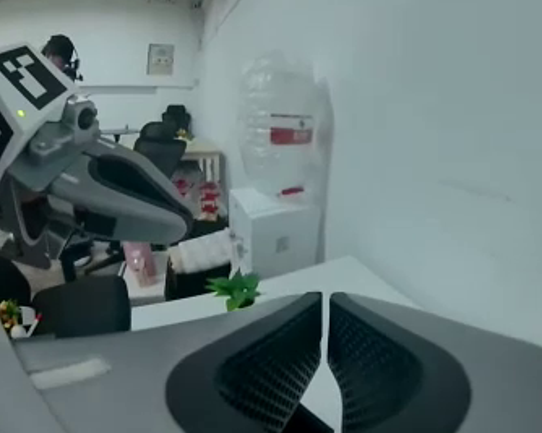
which farther the point at (x=393, y=133) vs the point at (x=537, y=268) = point at (x=393, y=133)
viewer distance to the point at (x=521, y=224) (millimeters) = 298
the point at (x=429, y=240) observed depth (millimeters) = 500
nearer item, the point at (x=468, y=106) vs the point at (x=451, y=252) = point at (x=468, y=106)
camera depth of the point at (x=387, y=235) (millimeters) = 625
